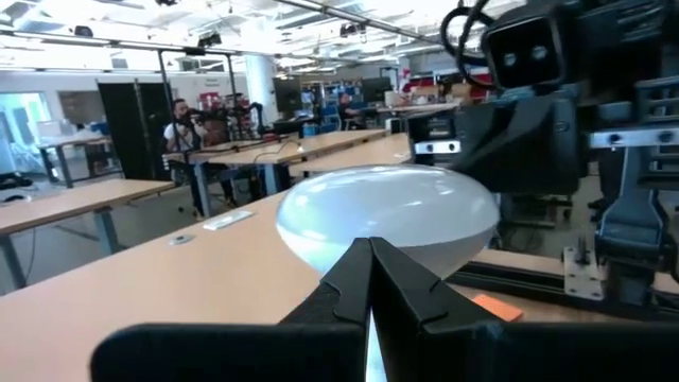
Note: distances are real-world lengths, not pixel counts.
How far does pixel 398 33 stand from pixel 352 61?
86.6cm

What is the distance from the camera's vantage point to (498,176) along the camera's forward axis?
18.2 centimetres

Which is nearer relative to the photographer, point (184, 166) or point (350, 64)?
point (184, 166)

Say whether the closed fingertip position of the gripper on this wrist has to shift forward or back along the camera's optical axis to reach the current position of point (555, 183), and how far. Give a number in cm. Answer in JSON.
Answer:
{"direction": "forward", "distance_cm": 7.6}

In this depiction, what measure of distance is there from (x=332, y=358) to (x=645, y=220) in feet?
1.98

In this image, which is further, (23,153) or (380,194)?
(23,153)

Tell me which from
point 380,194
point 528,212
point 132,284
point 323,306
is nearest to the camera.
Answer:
point 323,306

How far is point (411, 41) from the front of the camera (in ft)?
19.05

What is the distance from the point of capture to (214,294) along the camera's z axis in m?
0.74

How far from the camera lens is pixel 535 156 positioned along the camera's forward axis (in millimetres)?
183

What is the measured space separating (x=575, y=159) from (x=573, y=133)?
14mm

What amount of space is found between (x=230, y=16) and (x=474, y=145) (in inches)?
245.89

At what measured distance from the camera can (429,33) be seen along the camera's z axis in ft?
18.69

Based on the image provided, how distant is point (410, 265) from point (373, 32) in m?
6.31

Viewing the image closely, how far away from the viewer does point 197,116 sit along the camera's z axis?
345.3 cm

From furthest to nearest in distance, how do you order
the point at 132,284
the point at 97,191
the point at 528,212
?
the point at 528,212 > the point at 97,191 > the point at 132,284

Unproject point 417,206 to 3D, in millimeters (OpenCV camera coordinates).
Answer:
(30, 5, 134)

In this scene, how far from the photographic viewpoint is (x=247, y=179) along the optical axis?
3535 mm

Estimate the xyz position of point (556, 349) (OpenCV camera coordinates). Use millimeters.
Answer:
(22, 16, 35)

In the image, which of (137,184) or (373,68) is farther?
(373,68)

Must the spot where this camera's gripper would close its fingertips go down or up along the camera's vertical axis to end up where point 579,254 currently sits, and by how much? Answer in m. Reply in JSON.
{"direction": "down", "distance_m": 0.097}

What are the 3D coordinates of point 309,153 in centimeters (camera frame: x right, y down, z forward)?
(-24.3, -30.5, 259.1)

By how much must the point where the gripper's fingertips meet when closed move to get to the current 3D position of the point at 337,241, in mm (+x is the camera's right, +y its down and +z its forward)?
(-11, -2, 16)

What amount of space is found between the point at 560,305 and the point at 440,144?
0.46 m

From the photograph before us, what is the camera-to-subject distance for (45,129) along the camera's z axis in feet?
16.37

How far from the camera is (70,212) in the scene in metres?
1.69

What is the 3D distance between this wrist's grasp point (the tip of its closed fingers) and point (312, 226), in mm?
34
